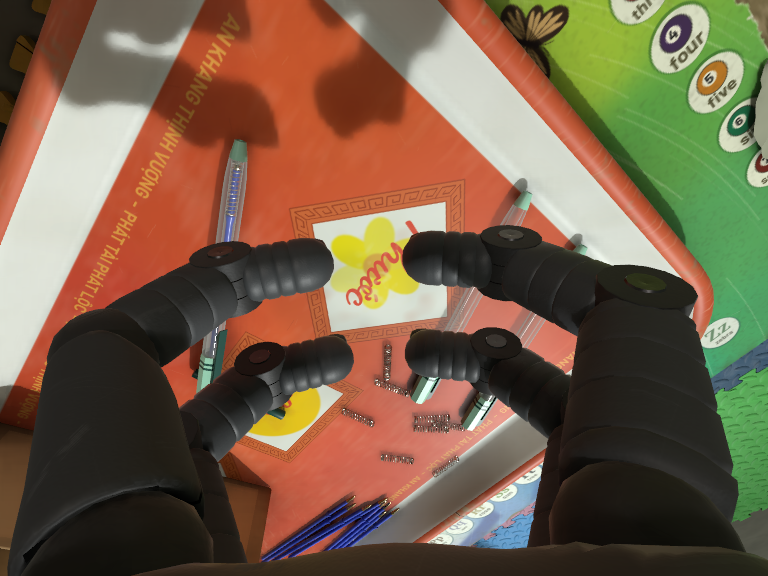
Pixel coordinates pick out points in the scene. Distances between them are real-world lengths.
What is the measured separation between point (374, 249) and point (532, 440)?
0.17 metres

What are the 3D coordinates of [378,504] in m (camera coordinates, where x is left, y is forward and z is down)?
(0.004, 0.289, 0.168)

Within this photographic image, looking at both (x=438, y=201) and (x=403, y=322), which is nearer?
(x=438, y=201)

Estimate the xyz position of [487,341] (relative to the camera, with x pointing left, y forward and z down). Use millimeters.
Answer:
(-33, 120, 17)

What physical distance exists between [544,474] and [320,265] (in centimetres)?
7.7

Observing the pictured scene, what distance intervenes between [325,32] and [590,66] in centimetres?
11.0

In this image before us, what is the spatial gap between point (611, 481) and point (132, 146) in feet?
0.61

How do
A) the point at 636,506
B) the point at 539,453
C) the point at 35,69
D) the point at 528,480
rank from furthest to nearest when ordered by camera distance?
the point at 528,480
the point at 539,453
the point at 35,69
the point at 636,506

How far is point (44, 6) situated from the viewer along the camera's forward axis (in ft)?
1.02

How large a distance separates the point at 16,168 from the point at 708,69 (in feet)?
0.91

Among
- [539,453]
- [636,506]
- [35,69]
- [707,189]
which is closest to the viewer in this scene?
[636,506]

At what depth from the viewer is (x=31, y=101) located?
0.12m

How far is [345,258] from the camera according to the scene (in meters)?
0.19

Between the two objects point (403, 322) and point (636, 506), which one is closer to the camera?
point (636, 506)

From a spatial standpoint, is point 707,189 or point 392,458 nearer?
point 707,189

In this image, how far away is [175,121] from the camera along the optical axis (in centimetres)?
14.9

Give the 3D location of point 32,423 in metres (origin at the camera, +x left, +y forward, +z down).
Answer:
(0.208, 0.220, 0.080)

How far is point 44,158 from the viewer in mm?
136

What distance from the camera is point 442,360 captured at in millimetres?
120

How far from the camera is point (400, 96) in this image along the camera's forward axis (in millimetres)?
152

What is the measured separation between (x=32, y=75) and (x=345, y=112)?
103mm

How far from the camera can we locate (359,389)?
0.23m

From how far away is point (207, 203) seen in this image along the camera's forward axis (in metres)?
0.17
